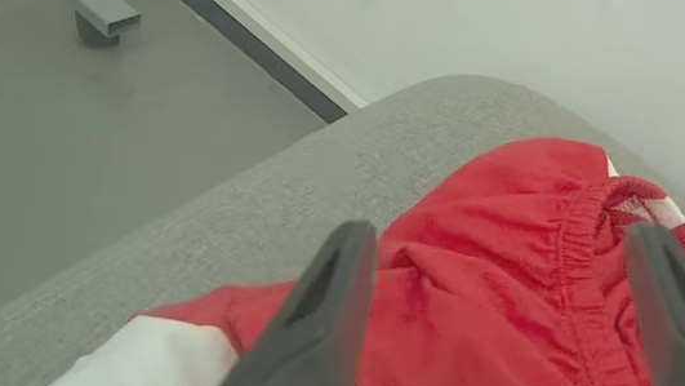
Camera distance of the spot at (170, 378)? About 19.3 centimetres
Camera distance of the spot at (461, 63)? About 60.4 centimetres
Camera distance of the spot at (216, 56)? About 83.6 centimetres
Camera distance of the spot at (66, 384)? About 19.7 centimetres
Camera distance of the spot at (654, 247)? About 9.2 centimetres
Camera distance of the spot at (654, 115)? About 48.8 centimetres
